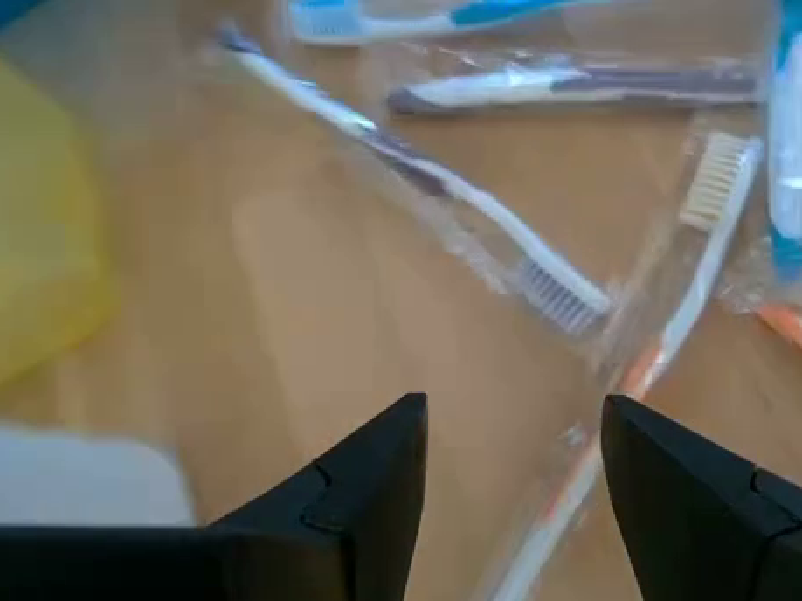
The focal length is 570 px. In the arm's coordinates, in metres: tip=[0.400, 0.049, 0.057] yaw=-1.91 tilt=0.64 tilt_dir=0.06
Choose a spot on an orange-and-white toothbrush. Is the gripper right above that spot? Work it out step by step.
Orange-and-white toothbrush: pixel (692, 304)
Going straight down, the gripper lands at: (554, 431)
Offset right in the image ≈ 0.041 m
Offset up in the image ≈ 0.034 m
Image right, in the arm's axes = (cos(yaw), sin(yaw)) = (cos(-1.91), sin(-1.91)) = (-0.333, -0.943)
Image up, in the arm's axes = (-sin(yaw), cos(yaw)) = (0.943, -0.333)
Move = offset right × image right + offset up × image up = 0.041 × (-0.333, -0.943) + 0.034 × (0.943, -0.333) = (0.018, -0.050) m
New position = tip + move = (0.400, 0.049) + (0.018, -0.050) = (0.418, -0.001) m
Distance to move = √(0.018² + (-0.050)²) = 0.053 m
Lined up (within 0.02 m)? 0.053 ≥ 0.02, so no
